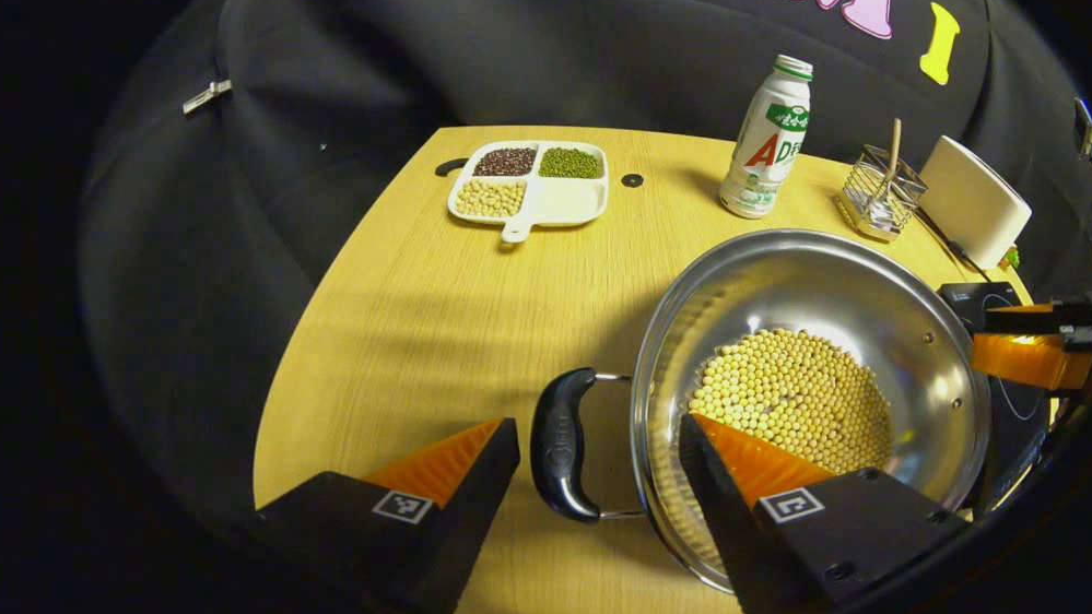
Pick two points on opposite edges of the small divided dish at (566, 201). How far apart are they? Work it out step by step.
Real size: about 16.5 cm
Opposite edges: (450, 192), (608, 192)
Apparent size = 608 - 450 = 158 px
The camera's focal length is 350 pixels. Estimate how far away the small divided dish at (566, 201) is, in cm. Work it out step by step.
Depth = focal length * real size / apparent size = 350 * 16.5 / 158 = 36.6 cm
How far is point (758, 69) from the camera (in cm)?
49.4
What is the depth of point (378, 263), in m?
0.28
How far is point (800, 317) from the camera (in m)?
0.25
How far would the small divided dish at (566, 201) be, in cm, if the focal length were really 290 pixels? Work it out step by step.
Depth = focal length * real size / apparent size = 290 * 16.5 / 158 = 30.3 cm
